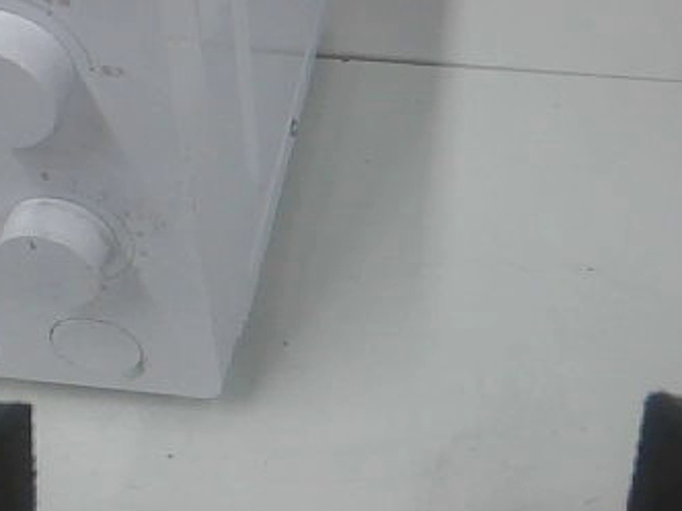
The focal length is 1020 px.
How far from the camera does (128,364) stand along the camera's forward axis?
40.0cm

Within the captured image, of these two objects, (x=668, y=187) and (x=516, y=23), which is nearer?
(x=668, y=187)

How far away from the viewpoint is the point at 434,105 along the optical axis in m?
0.56

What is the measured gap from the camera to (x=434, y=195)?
0.51m

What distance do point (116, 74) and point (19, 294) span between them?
0.12 m

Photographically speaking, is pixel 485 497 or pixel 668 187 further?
pixel 668 187

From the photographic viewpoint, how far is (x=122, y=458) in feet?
1.36

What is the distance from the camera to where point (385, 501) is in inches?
15.82

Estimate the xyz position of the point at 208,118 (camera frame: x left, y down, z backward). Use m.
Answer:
(0.044, -0.046, -0.341)

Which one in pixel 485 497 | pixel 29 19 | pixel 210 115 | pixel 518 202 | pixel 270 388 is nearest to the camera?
pixel 29 19

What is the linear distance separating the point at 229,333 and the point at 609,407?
0.524ft

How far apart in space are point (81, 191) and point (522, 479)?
0.670 ft

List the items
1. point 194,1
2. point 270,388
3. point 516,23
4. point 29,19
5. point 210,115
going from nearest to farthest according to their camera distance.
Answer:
point 29,19 < point 194,1 < point 210,115 < point 270,388 < point 516,23

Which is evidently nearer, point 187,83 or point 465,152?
point 187,83

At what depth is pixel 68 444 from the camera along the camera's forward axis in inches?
16.54

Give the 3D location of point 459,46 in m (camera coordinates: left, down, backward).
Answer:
(-0.069, -0.122, -0.593)

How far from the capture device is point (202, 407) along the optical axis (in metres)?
0.43

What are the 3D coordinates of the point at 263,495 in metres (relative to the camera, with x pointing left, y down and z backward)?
(0.030, 0.093, -0.403)

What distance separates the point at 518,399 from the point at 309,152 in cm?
17.8

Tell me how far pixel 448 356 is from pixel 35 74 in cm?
23.3

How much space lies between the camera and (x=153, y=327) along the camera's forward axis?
381 mm

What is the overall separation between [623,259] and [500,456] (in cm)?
12.5

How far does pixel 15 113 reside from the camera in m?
0.29
